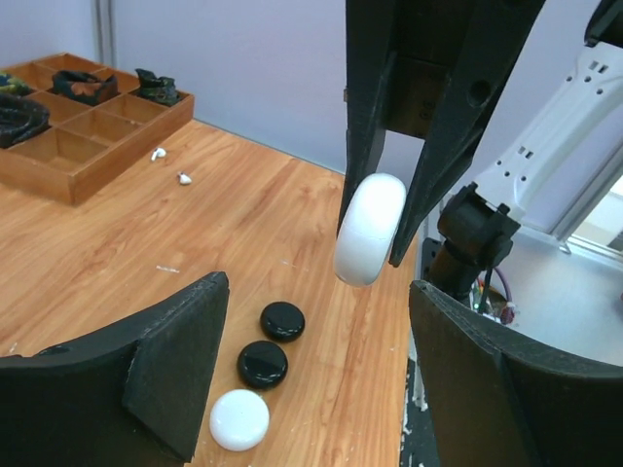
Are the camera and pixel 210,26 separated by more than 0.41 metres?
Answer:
Yes.
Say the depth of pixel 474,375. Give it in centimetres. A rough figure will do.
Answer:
I'd say 8 centimetres.
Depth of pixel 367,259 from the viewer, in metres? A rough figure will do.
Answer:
Its depth is about 0.14 metres.
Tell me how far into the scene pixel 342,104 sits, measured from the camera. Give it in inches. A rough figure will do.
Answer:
The depth is 30 inches.
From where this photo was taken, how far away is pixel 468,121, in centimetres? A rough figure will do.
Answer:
Depth: 15 centimetres.
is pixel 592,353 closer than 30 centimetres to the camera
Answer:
No.
